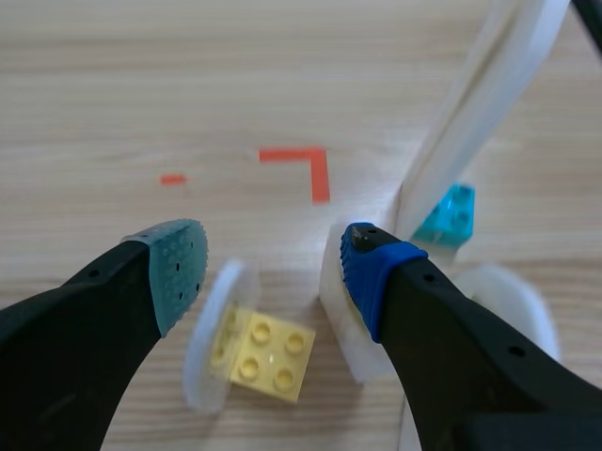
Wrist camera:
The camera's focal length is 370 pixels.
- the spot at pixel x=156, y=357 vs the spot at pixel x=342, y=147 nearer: The spot at pixel x=156, y=357
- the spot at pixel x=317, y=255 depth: 21.8 cm
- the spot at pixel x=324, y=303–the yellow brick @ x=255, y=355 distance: 4.6 cm
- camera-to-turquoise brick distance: 20.5 cm
